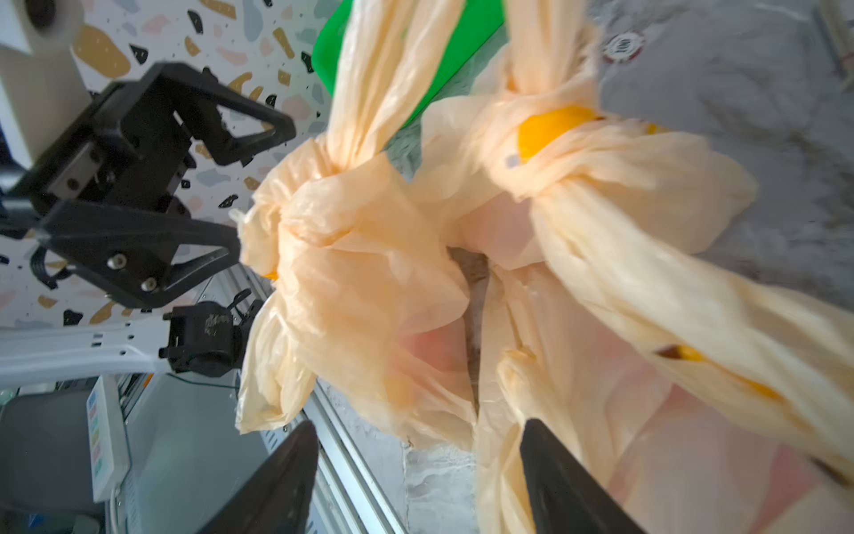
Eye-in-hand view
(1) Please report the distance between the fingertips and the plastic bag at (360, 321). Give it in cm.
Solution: 6.6 cm.
